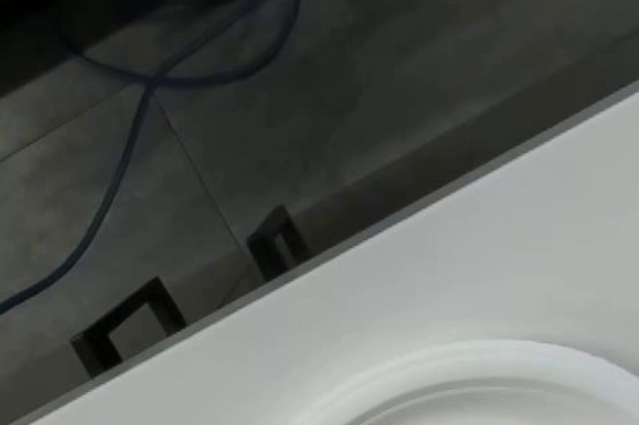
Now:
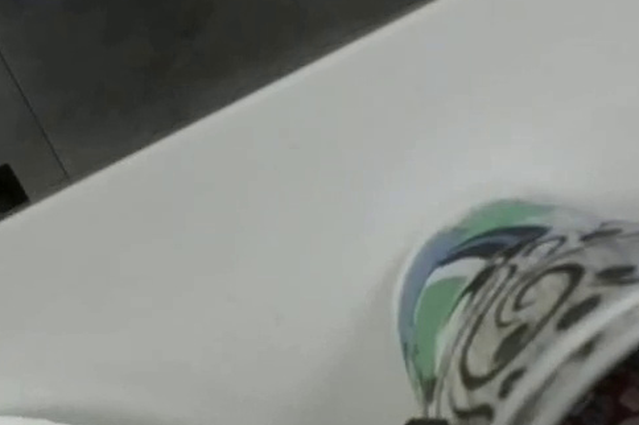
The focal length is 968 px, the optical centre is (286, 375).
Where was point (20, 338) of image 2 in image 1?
[464, 274]
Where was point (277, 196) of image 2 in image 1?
out of view
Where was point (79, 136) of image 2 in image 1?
[246, 206]
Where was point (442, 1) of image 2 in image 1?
out of view
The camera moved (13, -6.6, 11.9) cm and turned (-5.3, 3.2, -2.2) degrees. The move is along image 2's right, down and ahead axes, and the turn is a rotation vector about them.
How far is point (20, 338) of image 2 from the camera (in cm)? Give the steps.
Same point in image 1: (464, 274)
Lens distortion: small
Corrected for the turn = (464, 274) rotated by (5.3, -3.2, 2.2) degrees = (416, 190)
Disparity in x = 416 − 20 = 396 px
Pixels from centre = 416 − 286 = 130 px
Depth = (focal length × move right − pixels from centre × move ahead) / disparity = (968 × 13 − 130 × 11.9) / 396 = (12584 − 1547) / 396 = 11037 / 396 = 27.9 cm
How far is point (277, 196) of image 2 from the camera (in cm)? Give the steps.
Same point in image 1: out of view, so can't triangulate
Estimated depth ≈ 26.7 cm
